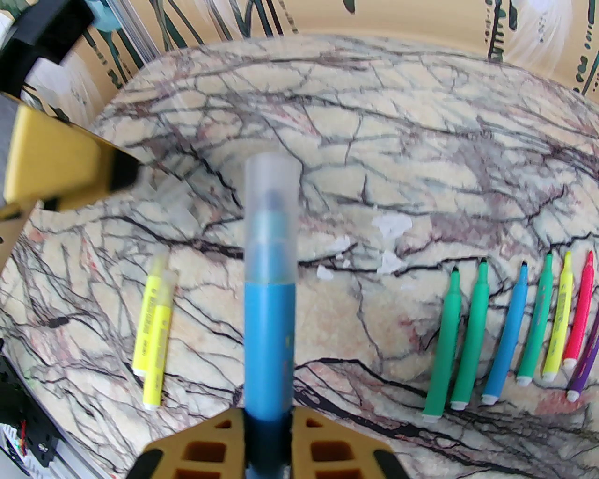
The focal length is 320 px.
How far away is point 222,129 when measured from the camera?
386 millimetres

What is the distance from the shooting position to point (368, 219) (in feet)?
0.886

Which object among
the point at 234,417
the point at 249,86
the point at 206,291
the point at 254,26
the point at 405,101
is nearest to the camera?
the point at 234,417

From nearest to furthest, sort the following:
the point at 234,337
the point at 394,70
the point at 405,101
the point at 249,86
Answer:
the point at 234,337 < the point at 405,101 < the point at 394,70 < the point at 249,86

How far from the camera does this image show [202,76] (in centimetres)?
48.3

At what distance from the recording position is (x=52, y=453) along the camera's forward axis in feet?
0.743

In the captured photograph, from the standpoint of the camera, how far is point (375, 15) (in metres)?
0.409

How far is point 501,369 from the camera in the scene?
0.539ft

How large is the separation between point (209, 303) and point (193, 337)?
0.034 m

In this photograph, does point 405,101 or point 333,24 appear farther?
point 333,24

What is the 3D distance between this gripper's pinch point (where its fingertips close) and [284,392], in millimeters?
11

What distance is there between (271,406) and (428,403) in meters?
0.162

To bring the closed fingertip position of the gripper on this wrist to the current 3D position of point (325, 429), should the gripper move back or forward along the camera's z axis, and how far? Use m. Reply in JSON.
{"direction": "back", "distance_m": 0.019}

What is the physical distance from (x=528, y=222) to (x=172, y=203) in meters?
0.380

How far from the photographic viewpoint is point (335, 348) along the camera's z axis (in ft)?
0.742

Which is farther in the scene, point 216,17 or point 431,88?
point 216,17

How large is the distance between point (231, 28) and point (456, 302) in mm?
646

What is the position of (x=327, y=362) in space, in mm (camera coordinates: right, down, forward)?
(44, 90, 223)

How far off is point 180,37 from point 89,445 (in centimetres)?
80.0

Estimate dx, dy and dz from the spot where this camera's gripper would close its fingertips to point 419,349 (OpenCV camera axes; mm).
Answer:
(110, 31, 116)

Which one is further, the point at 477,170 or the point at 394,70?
the point at 394,70

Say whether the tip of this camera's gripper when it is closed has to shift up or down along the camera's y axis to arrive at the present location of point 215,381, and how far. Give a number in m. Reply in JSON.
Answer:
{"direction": "down", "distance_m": 0.066}

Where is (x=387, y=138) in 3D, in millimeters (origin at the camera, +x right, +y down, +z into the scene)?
(127, -112, 307)

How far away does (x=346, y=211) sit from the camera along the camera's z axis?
0.917ft

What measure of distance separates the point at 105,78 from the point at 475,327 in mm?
822

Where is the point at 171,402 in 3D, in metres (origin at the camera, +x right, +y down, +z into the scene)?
(-0.085, 0.139, 0.238)

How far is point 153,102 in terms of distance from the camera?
19.30 inches
